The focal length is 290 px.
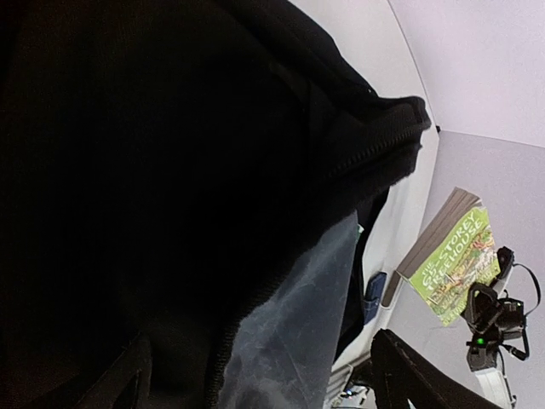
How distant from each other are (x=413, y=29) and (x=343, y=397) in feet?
2.995

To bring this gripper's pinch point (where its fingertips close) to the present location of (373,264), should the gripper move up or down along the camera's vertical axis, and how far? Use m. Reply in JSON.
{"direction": "down", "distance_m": 0.079}

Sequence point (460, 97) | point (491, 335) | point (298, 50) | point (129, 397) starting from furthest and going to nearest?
1. point (460, 97)
2. point (491, 335)
3. point (298, 50)
4. point (129, 397)

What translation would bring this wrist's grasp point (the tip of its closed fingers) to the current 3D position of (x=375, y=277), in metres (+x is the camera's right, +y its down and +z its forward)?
(0.230, 0.110, 0.465)

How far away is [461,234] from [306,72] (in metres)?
0.260

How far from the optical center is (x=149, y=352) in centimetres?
8.9

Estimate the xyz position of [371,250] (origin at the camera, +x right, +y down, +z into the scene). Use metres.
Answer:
(0.201, 0.096, 0.517)

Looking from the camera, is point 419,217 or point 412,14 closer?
point 412,14

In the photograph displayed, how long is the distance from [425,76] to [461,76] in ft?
0.337

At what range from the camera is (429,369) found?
0.208 ft

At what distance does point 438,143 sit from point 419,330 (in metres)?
0.623

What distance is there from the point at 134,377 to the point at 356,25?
43.6 centimetres

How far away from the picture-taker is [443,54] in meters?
0.533

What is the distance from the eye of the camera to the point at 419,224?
807mm

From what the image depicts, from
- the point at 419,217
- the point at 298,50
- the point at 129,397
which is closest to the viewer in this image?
the point at 129,397

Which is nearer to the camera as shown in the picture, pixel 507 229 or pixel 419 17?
pixel 419 17

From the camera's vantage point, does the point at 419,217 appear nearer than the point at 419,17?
No

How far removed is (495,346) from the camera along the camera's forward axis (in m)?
0.379

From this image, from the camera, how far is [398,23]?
46.3 centimetres

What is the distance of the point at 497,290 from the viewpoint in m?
0.363

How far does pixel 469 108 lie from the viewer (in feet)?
2.210

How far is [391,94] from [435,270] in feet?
1.051

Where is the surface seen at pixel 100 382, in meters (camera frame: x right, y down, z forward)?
(-0.043, 0.048, 0.057)

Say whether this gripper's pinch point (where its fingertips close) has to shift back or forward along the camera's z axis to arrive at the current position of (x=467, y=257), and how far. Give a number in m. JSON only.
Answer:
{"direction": "forward", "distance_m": 0.208}

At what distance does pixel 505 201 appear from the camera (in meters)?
0.688

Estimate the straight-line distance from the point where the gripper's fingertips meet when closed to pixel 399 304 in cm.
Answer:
88.7

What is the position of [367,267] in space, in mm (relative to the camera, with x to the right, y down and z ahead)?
(195, 130, 521)
